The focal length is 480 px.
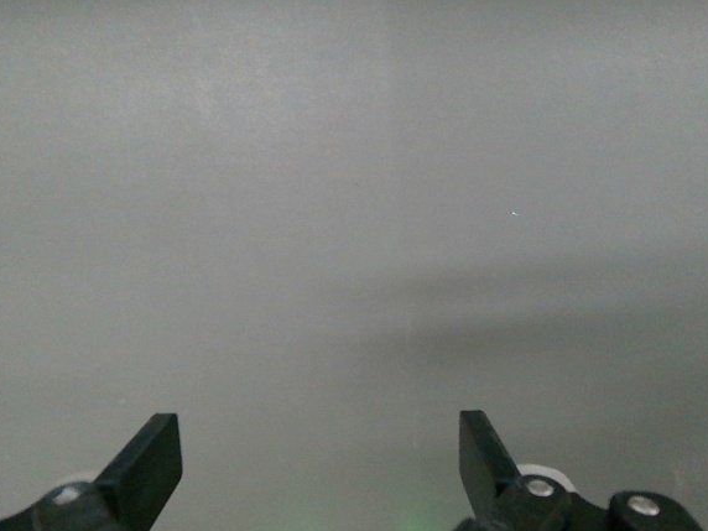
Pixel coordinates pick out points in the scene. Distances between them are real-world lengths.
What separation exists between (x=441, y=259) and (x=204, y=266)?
0.289 m

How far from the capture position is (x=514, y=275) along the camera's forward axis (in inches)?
23.37

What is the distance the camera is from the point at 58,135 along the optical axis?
0.549m

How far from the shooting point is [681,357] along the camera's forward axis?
0.621m

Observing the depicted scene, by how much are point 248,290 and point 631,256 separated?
476mm

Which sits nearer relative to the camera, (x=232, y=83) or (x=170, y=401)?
(x=232, y=83)

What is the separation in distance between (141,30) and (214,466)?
0.546 meters

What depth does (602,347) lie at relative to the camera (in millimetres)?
615

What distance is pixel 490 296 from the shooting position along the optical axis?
1.965 feet

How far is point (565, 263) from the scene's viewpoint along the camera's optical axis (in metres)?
0.592

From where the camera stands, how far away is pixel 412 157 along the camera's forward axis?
22.10 inches

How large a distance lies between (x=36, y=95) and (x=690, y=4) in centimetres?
74.5

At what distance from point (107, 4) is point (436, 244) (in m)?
0.460

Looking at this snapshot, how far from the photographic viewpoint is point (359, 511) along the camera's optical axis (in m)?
0.661

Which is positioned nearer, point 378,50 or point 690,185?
point 378,50

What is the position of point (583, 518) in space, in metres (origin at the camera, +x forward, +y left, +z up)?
(0.103, -0.049, -0.054)

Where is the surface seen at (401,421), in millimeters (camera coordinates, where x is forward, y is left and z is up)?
(633, -63, -205)

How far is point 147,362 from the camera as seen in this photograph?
61.0 cm

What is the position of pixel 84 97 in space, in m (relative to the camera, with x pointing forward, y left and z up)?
(0.541, 0.308, 0.193)

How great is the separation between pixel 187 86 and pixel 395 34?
0.795 ft
